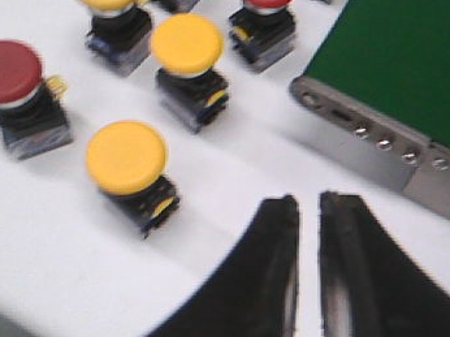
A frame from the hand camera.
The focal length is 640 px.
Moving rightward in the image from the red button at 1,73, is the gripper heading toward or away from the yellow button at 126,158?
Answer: toward
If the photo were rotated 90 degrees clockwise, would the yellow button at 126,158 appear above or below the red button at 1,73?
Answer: below
